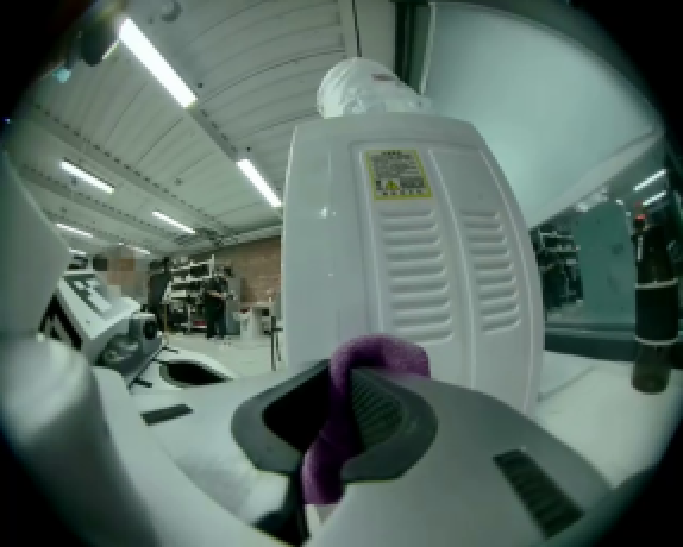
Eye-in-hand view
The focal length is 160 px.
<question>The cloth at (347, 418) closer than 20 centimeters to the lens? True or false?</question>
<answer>True</answer>
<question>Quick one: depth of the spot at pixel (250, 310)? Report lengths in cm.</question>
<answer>317.4</answer>
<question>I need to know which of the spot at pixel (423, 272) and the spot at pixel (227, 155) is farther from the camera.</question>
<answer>spot at pixel (227, 155)</answer>
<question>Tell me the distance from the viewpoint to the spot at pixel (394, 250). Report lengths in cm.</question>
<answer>13.2</answer>
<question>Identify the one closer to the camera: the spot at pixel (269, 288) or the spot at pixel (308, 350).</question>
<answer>spot at pixel (308, 350)</answer>
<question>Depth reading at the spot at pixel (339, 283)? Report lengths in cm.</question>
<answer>13.2</answer>
